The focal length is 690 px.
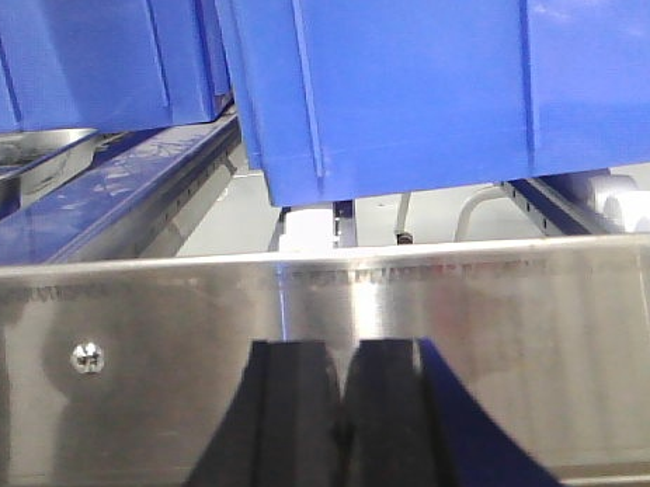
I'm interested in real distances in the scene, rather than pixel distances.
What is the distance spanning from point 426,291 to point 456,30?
0.131 m

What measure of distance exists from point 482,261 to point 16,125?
0.387 meters

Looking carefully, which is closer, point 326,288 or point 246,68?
point 326,288

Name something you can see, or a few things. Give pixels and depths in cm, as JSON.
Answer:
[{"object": "large blue bin", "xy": [506, 28], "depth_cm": 29.3}, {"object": "steel rail", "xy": [590, 336], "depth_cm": 20.9}]

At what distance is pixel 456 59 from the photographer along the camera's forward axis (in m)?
0.296

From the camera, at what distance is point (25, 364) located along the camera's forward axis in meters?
0.213

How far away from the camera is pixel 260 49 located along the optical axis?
0.310 meters

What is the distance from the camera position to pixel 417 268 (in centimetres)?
21.8

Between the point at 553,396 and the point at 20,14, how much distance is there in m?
0.416

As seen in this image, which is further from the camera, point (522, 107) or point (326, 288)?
point (522, 107)

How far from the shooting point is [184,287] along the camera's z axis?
0.206 m

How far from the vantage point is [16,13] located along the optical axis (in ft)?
1.505

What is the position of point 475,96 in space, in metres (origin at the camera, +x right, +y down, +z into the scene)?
(0.067, -0.066, 0.305)

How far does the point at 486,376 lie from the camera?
0.212 metres

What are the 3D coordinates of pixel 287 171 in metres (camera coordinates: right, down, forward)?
(-0.018, -0.034, 0.331)

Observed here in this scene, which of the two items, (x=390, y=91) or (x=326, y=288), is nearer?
(x=326, y=288)

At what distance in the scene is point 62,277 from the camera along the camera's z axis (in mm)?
185

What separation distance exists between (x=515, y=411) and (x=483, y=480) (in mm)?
140
